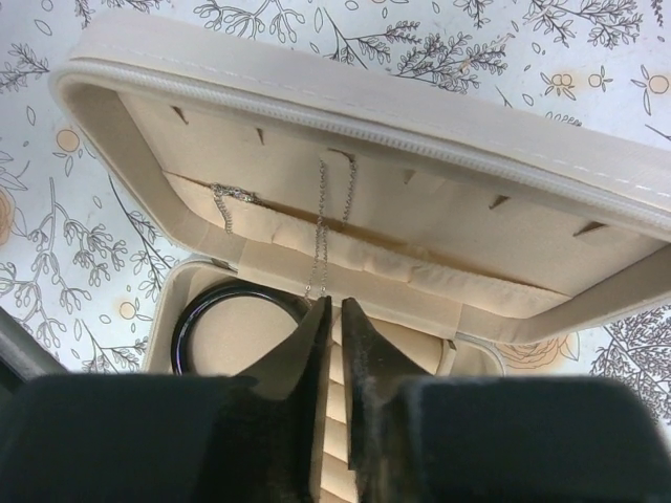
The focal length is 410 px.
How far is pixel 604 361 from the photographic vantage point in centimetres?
19.3

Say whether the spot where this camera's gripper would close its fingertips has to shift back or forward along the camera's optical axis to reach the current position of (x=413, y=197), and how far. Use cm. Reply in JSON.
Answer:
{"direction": "back", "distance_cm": 3.4}

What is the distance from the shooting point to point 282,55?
0.281ft

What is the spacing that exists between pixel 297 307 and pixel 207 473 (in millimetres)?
161

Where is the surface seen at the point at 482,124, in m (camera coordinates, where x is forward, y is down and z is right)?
(0.082, -0.027, 0.029)

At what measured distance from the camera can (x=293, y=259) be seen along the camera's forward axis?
17.6cm

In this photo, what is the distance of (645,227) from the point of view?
0.263 ft

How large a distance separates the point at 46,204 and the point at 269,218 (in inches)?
5.72

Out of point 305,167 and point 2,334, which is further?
point 2,334

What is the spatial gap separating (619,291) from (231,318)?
0.522 feet

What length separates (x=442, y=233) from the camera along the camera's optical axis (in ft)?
0.421

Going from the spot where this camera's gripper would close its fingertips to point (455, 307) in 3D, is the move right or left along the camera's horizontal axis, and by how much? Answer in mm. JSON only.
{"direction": "right", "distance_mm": 50}

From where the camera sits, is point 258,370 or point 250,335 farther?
point 250,335

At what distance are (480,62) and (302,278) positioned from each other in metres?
0.130

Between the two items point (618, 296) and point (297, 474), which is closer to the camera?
point (297, 474)

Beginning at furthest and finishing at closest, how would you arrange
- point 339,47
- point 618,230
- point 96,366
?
point 96,366
point 339,47
point 618,230

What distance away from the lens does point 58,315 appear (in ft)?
0.715

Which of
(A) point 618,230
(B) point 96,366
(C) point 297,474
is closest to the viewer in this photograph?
(C) point 297,474

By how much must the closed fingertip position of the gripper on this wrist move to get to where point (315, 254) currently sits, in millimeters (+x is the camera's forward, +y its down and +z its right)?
(21, -19, -9)

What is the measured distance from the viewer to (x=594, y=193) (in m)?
0.078

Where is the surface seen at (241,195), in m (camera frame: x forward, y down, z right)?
(0.143, -0.021, -0.034)

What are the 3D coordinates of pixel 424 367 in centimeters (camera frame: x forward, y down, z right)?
(17.1, 4.6, 3.5)

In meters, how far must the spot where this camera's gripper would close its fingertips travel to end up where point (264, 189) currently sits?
0.049

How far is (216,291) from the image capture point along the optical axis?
0.648 ft

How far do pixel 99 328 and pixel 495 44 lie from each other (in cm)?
24.4

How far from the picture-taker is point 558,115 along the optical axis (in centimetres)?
18.8

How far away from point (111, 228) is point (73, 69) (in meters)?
0.143
